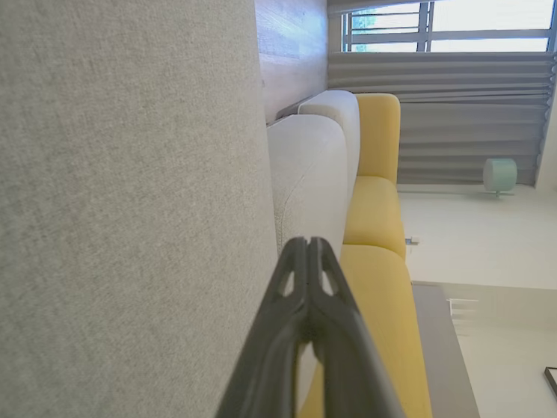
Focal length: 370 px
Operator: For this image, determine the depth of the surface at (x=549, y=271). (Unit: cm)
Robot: 199.3 centimeters
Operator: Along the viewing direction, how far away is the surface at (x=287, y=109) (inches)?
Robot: 78.9 inches
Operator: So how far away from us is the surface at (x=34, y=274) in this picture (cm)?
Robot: 12.2 centimeters
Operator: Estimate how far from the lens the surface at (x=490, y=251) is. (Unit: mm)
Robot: 2286 millimeters
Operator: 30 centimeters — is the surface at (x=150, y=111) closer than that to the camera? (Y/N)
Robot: Y
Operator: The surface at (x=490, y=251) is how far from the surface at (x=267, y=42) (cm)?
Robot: 188.1 centimeters
